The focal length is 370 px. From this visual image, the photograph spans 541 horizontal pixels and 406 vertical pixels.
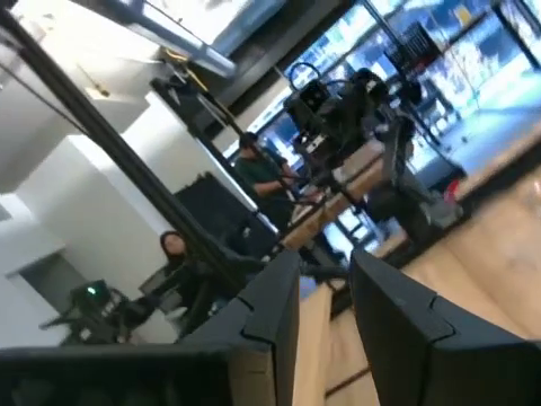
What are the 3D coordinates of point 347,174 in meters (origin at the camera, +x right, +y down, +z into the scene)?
(0.415, -0.154, 1.939)

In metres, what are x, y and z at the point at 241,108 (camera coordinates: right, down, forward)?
(-0.374, -1.253, 4.924)

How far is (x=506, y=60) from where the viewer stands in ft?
13.377

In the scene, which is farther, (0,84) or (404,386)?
(0,84)

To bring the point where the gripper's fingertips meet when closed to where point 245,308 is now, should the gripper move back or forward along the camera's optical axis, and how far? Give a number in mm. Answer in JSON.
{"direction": "back", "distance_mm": 39}

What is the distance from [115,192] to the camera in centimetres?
437.8

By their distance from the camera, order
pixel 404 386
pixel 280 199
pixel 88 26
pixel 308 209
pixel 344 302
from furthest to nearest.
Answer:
1. pixel 88 26
2. pixel 280 199
3. pixel 308 209
4. pixel 344 302
5. pixel 404 386

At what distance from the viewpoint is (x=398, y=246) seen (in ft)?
2.496

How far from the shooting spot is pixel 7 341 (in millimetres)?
3451

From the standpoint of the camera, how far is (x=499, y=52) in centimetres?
407.2

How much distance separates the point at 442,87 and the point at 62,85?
4464 mm

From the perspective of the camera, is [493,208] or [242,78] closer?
[493,208]

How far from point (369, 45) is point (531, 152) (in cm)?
426.4

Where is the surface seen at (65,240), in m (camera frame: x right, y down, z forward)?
(-2.428, 0.450, 4.539)

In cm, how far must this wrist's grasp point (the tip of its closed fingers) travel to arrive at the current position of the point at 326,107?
45.3

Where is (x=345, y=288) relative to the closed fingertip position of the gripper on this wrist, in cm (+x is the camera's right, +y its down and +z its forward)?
(14.5, 16.7, 68.0)

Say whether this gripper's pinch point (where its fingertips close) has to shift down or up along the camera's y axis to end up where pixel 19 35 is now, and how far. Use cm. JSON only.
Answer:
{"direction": "up", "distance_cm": 32.4}

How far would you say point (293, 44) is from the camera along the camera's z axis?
466.0 cm

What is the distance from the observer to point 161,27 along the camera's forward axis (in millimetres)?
3416

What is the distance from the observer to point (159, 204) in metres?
0.770

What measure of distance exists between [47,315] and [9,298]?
38.0 cm

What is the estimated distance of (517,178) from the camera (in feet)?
2.120

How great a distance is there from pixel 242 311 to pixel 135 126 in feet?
17.219

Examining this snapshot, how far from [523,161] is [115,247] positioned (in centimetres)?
447.6

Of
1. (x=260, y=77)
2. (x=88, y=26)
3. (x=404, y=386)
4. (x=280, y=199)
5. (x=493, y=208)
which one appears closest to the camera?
(x=404, y=386)

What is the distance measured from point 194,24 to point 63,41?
1.377 meters

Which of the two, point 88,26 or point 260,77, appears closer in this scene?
point 88,26
